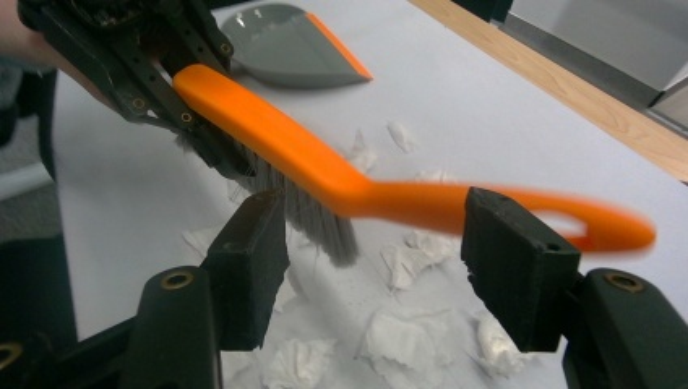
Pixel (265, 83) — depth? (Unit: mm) 408 mm.
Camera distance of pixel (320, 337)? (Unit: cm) Around 23.7 cm.
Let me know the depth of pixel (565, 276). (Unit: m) Around 0.068 m.
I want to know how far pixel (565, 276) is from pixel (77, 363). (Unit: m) roughly 0.091 m
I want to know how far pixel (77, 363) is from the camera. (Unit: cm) Roughly 6.1 cm from the viewpoint.
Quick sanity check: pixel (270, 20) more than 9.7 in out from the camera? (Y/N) Y
